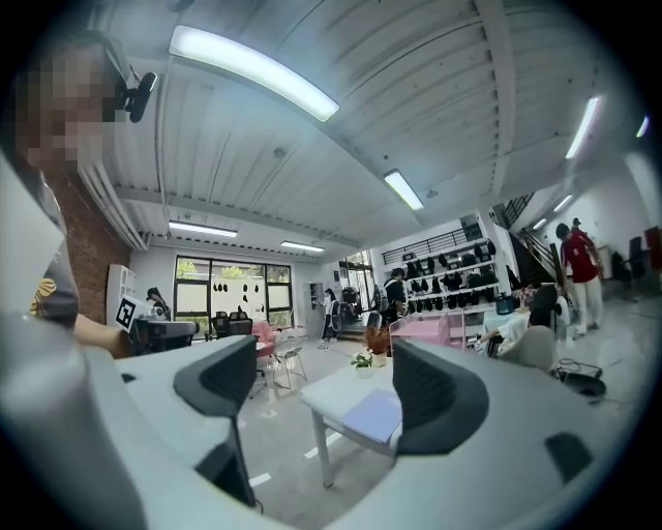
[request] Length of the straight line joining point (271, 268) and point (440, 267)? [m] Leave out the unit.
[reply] 4.67
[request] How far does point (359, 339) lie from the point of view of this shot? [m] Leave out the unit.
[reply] 4.11
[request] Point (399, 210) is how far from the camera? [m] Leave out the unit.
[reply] 3.00
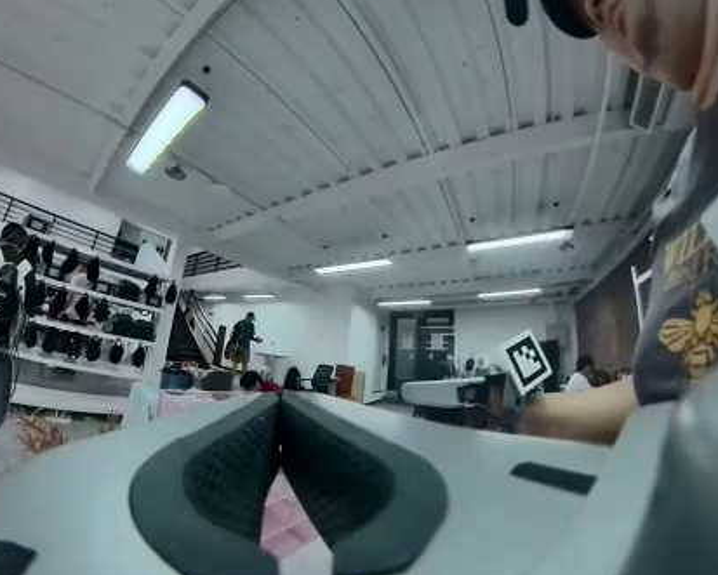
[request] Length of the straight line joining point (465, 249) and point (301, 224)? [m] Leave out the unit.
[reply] 2.42
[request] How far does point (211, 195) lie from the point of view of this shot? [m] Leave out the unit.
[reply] 2.61
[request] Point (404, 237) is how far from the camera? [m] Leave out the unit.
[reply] 3.78
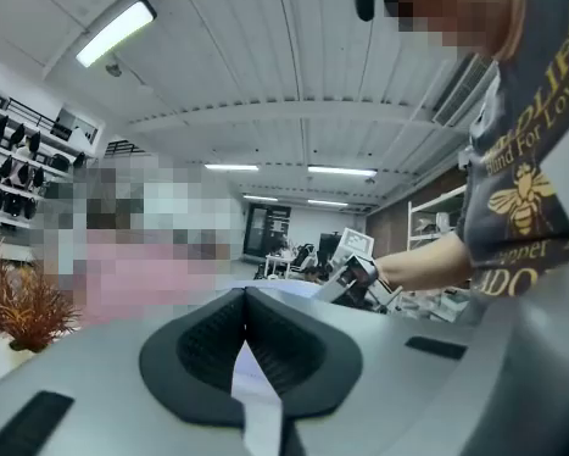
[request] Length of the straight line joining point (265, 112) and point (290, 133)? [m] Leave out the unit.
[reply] 0.78
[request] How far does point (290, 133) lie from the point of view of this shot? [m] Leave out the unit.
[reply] 2.77
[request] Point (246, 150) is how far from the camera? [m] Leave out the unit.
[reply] 3.48
